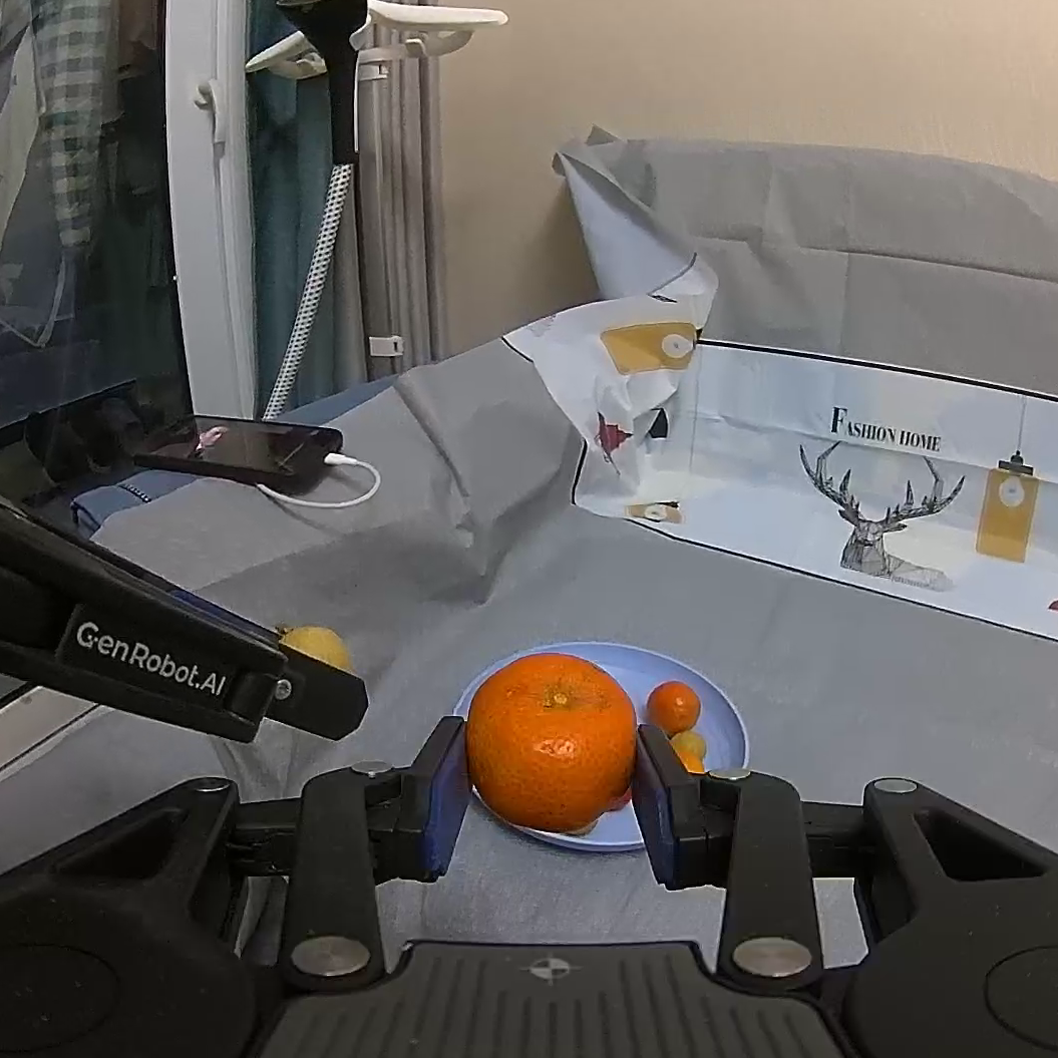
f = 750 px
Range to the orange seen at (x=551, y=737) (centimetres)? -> Depth: 13 centimetres.
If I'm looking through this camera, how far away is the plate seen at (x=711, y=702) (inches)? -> Approximately 20 inches.
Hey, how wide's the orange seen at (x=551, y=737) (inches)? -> Roughly 1 inch.
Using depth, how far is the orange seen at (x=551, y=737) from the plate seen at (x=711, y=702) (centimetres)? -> They're about 42 centimetres apart.
